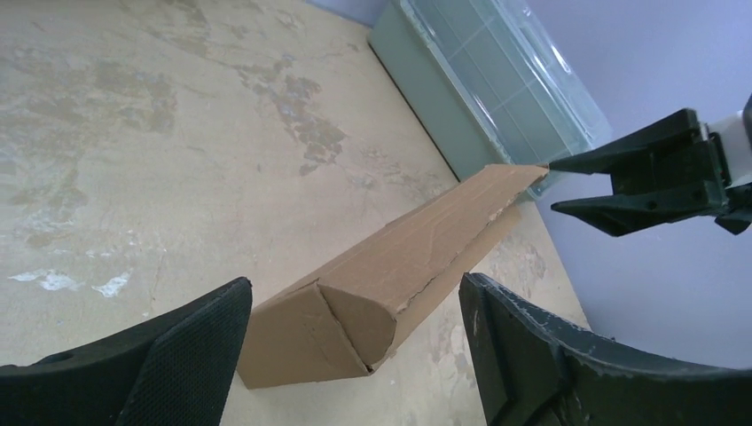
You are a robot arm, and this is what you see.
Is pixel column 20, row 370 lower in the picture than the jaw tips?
Yes.
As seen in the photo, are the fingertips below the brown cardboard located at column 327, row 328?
No.
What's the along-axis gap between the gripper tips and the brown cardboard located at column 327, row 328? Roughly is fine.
19 mm.
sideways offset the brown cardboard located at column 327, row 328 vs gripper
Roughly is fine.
Left 24 mm.
